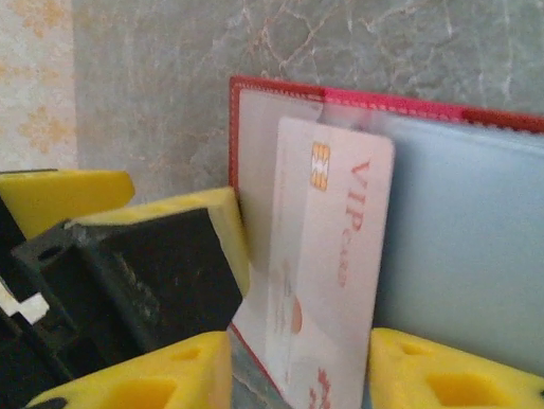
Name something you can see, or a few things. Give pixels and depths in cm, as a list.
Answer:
- card holder [430,108]: 8.8 cm

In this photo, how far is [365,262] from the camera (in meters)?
0.10

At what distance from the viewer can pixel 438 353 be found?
0.08 m

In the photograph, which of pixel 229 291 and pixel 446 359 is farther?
pixel 229 291

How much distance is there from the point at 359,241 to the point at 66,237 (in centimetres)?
7.4

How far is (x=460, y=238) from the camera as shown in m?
0.08

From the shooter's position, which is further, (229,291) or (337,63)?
(229,291)

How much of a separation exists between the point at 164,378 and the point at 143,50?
0.24 m

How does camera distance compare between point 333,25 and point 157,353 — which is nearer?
point 157,353

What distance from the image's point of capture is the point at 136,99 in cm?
29.0

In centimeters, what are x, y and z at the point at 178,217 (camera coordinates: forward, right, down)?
(12.0, -2.6, 0.4)

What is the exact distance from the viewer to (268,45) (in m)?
0.14

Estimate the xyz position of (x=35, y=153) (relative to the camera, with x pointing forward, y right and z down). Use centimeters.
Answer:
(53.9, -30.0, -6.5)

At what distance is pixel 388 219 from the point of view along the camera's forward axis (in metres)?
0.09

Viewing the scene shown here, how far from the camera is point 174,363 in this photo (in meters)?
0.08

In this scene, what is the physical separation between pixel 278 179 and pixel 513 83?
7.1 cm

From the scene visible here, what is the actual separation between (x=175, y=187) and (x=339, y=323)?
0.501ft

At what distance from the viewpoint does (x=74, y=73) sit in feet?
1.66
